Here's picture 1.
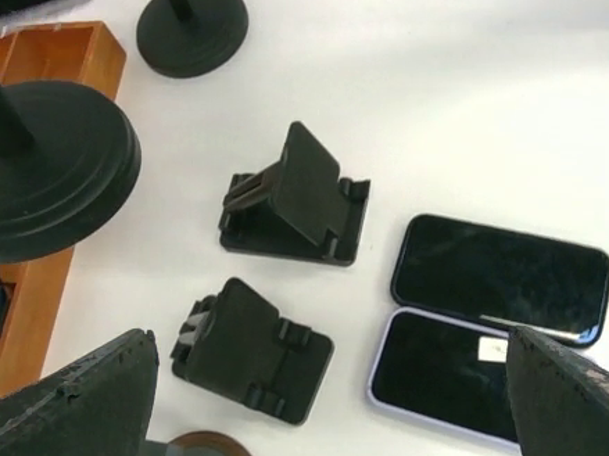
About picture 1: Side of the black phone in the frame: right.
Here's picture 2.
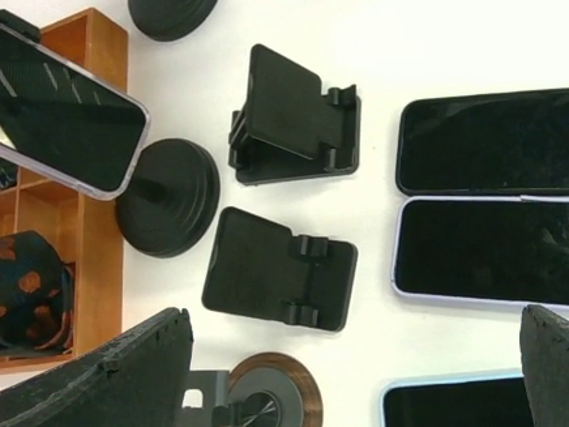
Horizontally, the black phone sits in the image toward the right.
